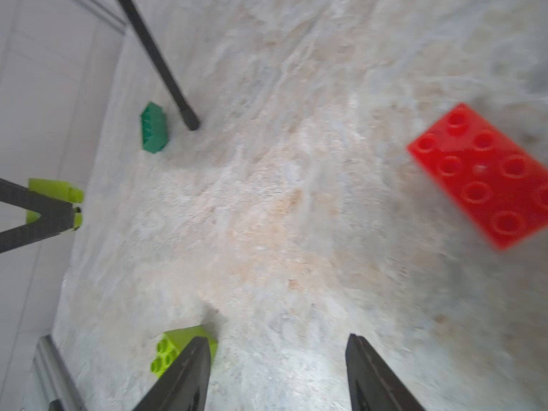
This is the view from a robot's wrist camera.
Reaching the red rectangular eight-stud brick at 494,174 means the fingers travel 10 centimeters right, 5 centimeters up and 4 centimeters forward.
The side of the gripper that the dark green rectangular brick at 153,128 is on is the left.
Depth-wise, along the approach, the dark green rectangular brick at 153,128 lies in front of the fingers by 28 centimeters.
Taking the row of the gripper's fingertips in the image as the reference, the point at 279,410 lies below it.
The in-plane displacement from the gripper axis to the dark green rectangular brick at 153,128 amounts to 17 centimeters left and 3 centimeters up.
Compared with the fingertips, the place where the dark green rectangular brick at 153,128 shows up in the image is higher.
